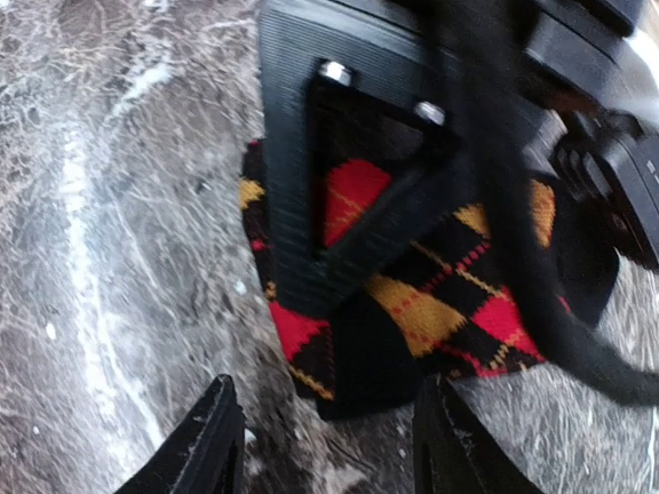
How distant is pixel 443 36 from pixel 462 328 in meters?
0.09

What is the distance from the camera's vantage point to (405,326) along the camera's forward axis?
12.1 cm

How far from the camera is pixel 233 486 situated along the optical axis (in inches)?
2.71

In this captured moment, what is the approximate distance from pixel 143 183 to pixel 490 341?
0.13m

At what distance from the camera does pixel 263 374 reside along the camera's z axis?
4.60 inches

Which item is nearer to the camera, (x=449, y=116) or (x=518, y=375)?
(x=449, y=116)

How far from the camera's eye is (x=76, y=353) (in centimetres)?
10.1

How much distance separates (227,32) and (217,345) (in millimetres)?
114

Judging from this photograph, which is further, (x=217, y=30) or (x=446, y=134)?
(x=217, y=30)

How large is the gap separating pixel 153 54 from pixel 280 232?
88mm

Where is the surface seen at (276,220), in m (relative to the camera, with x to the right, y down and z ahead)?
(-0.013, -0.007, 0.096)

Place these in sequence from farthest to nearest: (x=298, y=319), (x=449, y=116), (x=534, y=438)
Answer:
1. (x=534, y=438)
2. (x=298, y=319)
3. (x=449, y=116)

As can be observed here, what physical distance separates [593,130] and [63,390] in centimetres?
17.6

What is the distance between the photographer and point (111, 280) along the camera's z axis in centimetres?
10.8

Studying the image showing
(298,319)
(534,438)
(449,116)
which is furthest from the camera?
(534,438)

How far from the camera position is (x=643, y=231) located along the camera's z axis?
9.0 cm

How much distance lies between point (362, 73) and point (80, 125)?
9.9 centimetres

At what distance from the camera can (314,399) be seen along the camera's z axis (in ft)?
0.38

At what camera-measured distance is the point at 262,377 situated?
0.12m

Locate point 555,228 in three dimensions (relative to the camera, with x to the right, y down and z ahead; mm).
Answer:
(84, -7, 130)

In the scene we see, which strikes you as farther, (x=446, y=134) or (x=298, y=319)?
(x=298, y=319)

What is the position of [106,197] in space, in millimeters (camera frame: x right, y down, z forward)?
(-71, -16, 111)

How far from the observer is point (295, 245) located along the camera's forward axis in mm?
98
